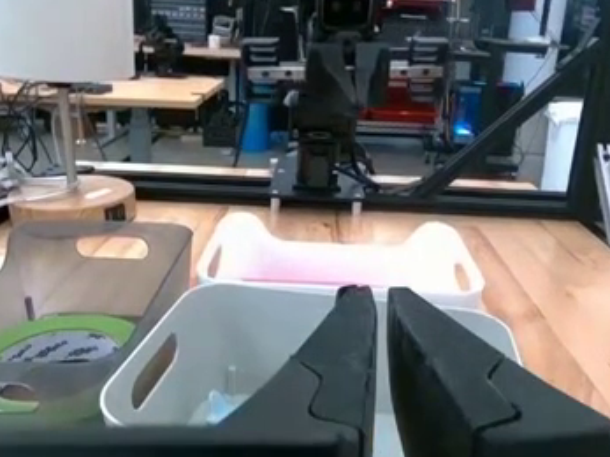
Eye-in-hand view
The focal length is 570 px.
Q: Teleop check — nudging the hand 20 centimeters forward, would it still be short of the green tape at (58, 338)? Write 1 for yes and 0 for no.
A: 1
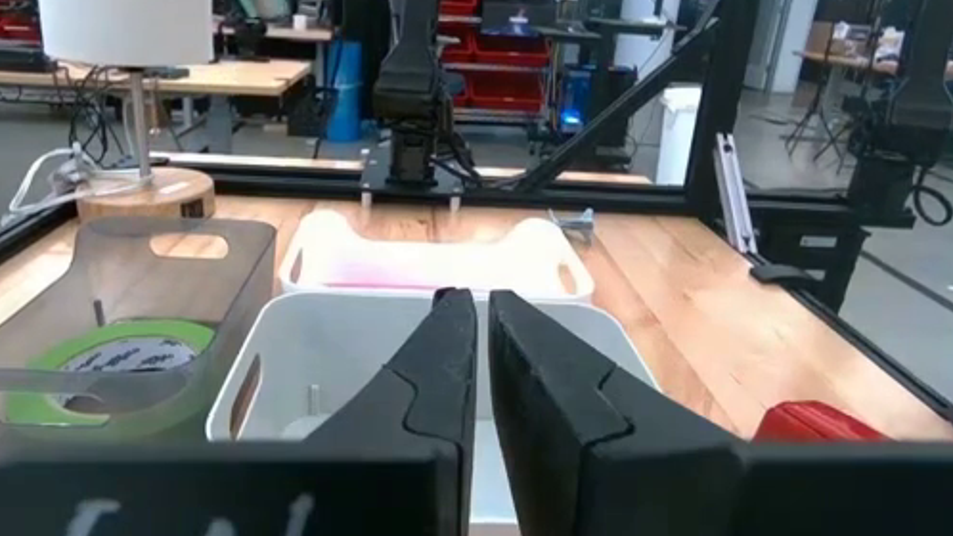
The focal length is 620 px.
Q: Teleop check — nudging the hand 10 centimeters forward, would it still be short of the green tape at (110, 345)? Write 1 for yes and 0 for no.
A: 1
